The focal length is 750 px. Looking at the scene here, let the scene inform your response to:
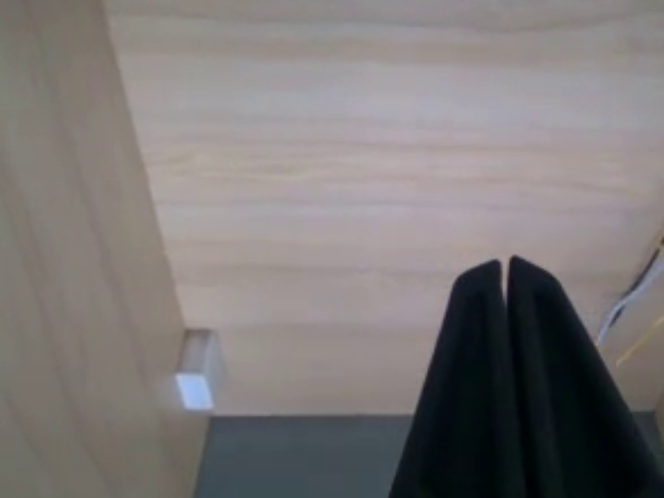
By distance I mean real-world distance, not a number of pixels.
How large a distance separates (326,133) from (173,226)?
0.231m

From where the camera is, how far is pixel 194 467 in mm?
1109

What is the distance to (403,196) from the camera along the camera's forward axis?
915 millimetres

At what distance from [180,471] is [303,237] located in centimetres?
36.6

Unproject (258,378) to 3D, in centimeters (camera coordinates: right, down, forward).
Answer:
(-10.4, 19.7, 115.0)

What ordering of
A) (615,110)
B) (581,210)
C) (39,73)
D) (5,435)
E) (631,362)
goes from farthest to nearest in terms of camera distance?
(631,362)
(581,210)
(615,110)
(39,73)
(5,435)

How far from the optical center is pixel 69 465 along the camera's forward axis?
0.704 m

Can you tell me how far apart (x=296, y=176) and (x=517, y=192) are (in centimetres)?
26.3

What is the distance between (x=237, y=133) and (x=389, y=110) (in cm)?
17.0

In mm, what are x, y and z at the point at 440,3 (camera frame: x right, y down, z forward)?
(111, -242, 763)

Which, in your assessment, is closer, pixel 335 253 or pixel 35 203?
pixel 35 203

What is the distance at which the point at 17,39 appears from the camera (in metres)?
0.626

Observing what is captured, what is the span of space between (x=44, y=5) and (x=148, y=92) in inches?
7.20

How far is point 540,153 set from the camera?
86.4 cm

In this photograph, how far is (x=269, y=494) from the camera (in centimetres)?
110.7

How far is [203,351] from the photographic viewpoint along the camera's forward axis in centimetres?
105.3

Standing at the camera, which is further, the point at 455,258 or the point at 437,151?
the point at 455,258

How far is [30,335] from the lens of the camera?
25.15 inches

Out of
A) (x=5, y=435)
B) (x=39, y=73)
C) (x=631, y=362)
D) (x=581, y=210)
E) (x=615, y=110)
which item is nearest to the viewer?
(x=5, y=435)

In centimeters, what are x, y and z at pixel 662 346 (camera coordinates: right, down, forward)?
(49.2, 14.4, 105.2)

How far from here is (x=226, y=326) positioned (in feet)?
3.526

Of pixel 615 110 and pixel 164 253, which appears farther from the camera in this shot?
pixel 164 253

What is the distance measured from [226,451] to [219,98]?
0.562 metres
